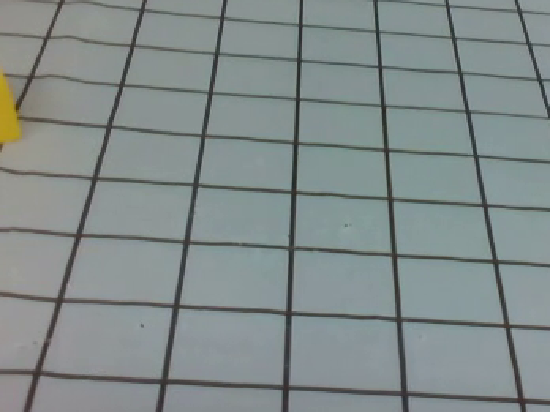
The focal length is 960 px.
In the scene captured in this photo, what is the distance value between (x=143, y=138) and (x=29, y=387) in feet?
0.552

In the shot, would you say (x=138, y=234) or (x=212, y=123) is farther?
(x=212, y=123)

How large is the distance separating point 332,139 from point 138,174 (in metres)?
0.109

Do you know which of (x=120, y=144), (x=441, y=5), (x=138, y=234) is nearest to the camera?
(x=138, y=234)

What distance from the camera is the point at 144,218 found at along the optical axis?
46.9cm

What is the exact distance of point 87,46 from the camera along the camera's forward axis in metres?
0.581

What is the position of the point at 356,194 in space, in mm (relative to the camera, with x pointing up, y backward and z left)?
(6, -494, -42)

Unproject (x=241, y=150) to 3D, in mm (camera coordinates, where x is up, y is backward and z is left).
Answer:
(30, -514, 18)

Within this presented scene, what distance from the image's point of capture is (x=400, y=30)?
2.036 ft

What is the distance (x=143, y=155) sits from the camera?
19.94 inches

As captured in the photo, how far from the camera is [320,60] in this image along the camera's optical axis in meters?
0.587

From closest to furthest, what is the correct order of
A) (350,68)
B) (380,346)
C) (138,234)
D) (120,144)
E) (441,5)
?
1. (380,346)
2. (138,234)
3. (120,144)
4. (350,68)
5. (441,5)

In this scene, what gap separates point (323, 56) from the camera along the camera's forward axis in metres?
0.590

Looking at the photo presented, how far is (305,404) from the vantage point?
1.281ft

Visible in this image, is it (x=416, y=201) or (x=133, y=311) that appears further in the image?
(x=416, y=201)

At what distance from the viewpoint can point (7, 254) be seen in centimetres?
44.4

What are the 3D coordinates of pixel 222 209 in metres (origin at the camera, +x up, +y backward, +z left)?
(-0.002, -0.479, 0.026)

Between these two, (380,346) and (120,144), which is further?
(120,144)

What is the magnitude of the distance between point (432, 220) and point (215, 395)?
6.10 inches

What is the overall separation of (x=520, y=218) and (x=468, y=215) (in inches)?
1.08

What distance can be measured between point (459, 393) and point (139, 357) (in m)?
0.134

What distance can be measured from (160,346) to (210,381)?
2.9 cm

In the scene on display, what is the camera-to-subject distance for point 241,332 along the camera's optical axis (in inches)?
16.44
